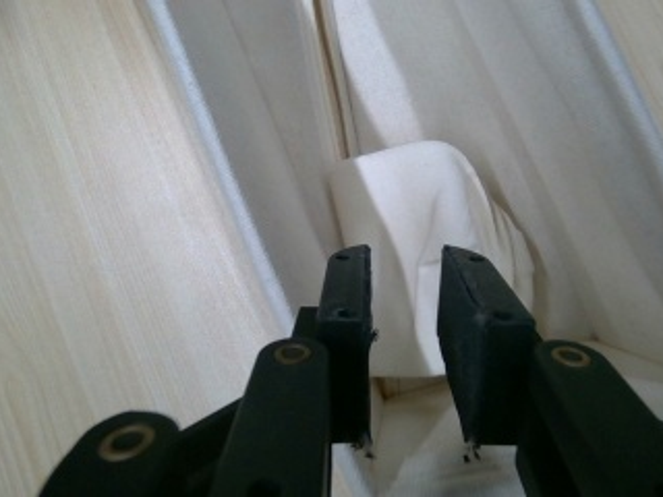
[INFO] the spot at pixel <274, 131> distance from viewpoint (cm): 21
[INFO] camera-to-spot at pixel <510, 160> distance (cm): 20
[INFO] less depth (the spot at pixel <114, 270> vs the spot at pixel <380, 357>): spot at pixel <380, 357>
